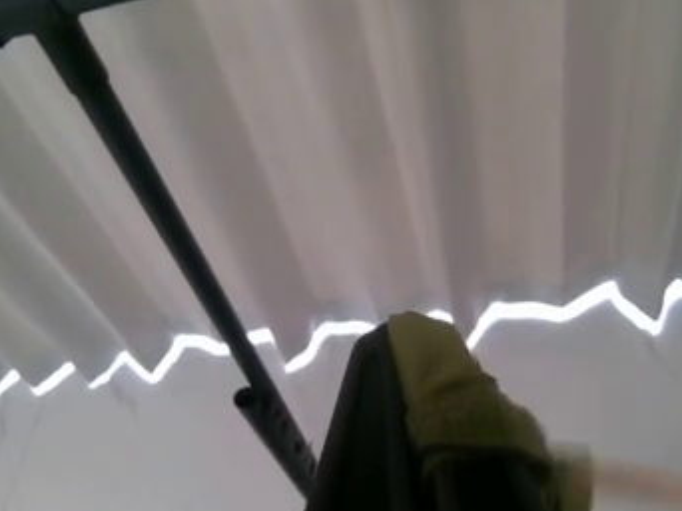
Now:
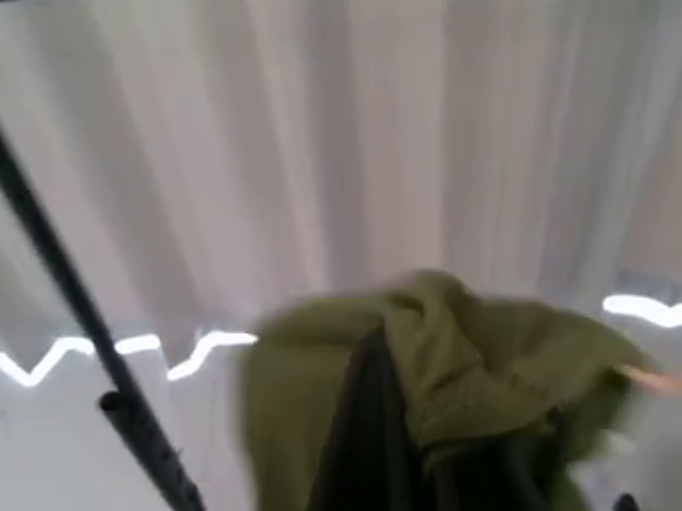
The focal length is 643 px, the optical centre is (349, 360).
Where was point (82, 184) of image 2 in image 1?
[195, 182]
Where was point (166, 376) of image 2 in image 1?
[284, 368]
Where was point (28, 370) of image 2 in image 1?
[150, 367]
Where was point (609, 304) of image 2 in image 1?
out of view
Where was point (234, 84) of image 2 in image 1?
[338, 66]
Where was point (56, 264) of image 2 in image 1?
[192, 265]
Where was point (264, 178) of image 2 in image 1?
[371, 159]
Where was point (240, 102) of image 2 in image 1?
[344, 83]
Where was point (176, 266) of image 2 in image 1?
[287, 255]
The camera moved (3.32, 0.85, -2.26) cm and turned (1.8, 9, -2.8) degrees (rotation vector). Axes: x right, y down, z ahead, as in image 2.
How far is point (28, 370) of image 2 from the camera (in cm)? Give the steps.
Match in image 1: (150, 367)
Lens distortion: small
Without the rotation = (150, 367) rotated by (-1.8, -9, 2.8) degrees = (32, 375)
Shift in y = 375 − 370 = 5 px, too small to triangulate
Estimated depth ≈ 159.9 cm
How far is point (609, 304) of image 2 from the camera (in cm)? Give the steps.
Match in image 1: out of view, so can't triangulate
Estimated depth ≈ 153.1 cm
